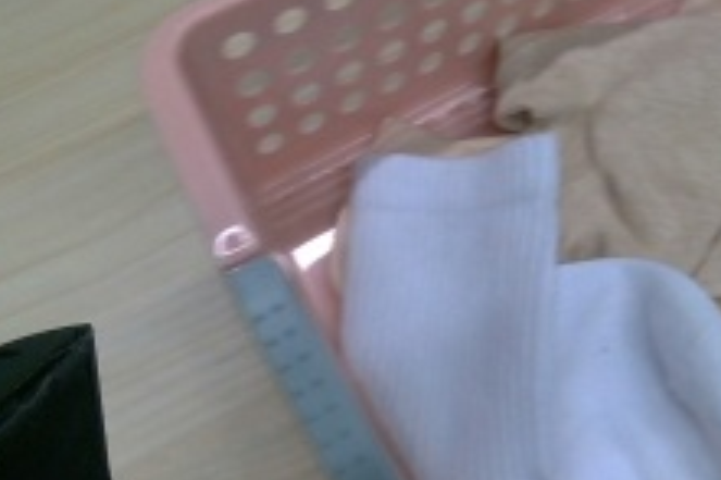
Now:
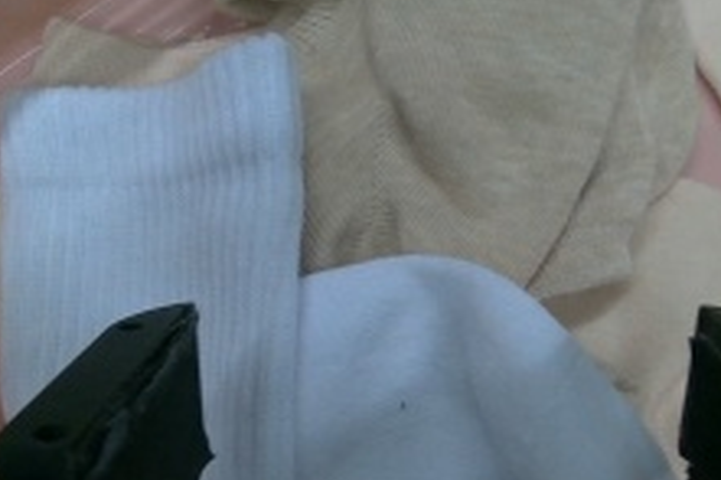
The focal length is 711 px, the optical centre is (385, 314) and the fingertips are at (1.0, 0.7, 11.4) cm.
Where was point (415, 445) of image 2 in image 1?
[610, 376]
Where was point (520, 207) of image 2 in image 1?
[676, 244]
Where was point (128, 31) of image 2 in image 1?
[432, 128]
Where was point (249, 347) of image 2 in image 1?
[526, 299]
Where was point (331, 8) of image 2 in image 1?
[564, 126]
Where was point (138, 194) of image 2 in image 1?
[446, 217]
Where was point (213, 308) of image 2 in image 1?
[499, 280]
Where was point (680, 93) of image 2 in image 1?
out of view
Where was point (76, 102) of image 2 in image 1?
[411, 163]
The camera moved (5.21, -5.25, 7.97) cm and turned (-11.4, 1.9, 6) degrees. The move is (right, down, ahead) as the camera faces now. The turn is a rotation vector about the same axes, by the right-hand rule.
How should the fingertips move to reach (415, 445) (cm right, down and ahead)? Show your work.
Same point in image 1: (610, 376)
Lens distortion: small
With the camera's turn undone = (610, 376) rotated by (11.4, -1.9, -6) degrees = (583, 212)
Shift in y = 212 - 445 = -233 px
Pixels from centre = 212 - 314 = -102 px
Depth = (focal length * move down - pixels from centre * move ahead) / shift = (711 * (-5.25) - (-102) * 7.97) / (-233) = (-3732.75 - (-812.94)) / (-233) = -2919.81 / (-233) = 12.5 cm
Right of the camera = (x - centre x) * depth / focal length = (415 - 385) * 12.5 / 711 = 0.5 cm
Down from the camera = (y - centre y) * depth / focal length = (445 - 314) * 12.5 / 711 = 2.3 cm
From the fingertips = (right, down, depth) - fingertips = (0.5, 2.3, 12.5) - (1.0, 0.7, 11.4) = (-0.5, 1.6, 1.1) cm
Would the fingertips close on that exact spot? no
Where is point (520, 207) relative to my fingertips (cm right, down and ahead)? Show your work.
Same point in image 1: (676, 244)
Lens distortion: small
With the camera's turn undone = (676, 244) rotated by (11.4, -1.9, -6) degrees = (644, 68)
Shift in y = 68 - 207 = -139 px
Pixels from centre = 68 - 314 = -246 px
Depth = (focal length * move down - pixels from centre * move ahead) / shift = (711 * (-5.25) - (-246) * 7.97) / (-139) = (-3732.75 - (-1960.62)) / (-139) = -1772.13 / (-139) = 12.7 cm
Right of the camera = (x - centre x) * depth / focal length = (520 - 385) * 12.7 / 711 = 2.4 cm
Down from the camera = (y - centre y) * depth / focal length = (207 - 314) * 12.7 / 711 = -1.9 cm
From the fingertips = (right, down, depth) - fingertips = (2.4, -1.9, 12.7) - (1.0, 0.7, 11.4) = (1.4, -2.6, 1.3) cm
Would the fingertips close on that exact spot? no
